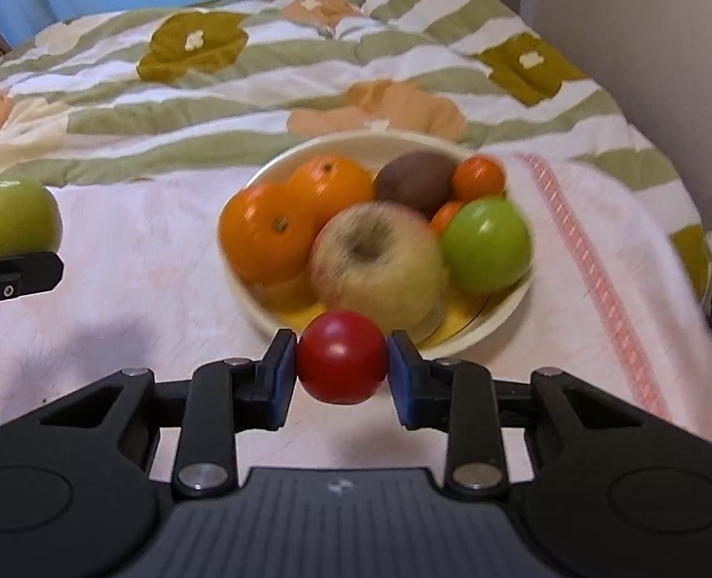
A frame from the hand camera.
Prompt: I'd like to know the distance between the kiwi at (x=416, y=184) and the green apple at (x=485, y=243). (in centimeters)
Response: 8

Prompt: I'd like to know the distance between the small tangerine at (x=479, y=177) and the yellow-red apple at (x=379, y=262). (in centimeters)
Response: 11

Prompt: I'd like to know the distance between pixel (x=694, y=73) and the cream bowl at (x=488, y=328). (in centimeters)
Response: 85

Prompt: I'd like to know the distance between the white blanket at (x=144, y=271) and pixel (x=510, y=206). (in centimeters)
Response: 25

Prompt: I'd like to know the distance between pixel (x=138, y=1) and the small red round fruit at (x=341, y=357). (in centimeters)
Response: 153

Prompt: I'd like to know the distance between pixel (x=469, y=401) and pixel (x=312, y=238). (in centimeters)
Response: 19

